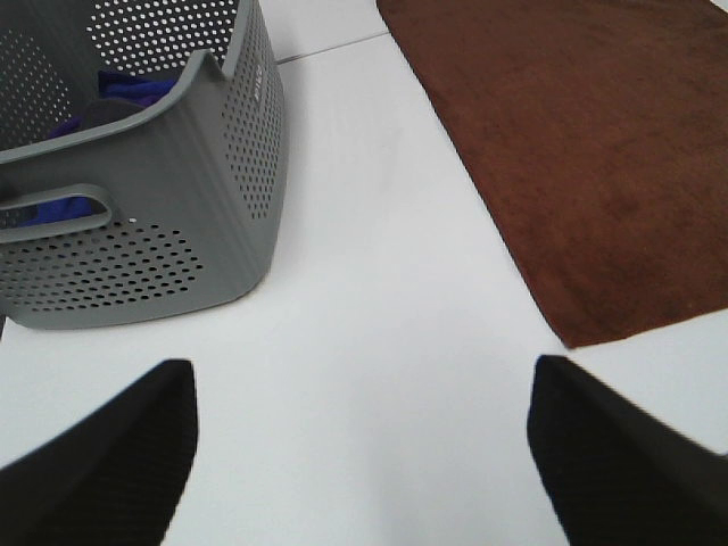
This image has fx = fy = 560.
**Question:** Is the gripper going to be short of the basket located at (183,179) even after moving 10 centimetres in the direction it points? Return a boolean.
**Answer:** true

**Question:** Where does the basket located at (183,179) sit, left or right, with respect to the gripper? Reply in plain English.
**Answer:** For alignment with the basket located at (183,179), the direction of travel is left.

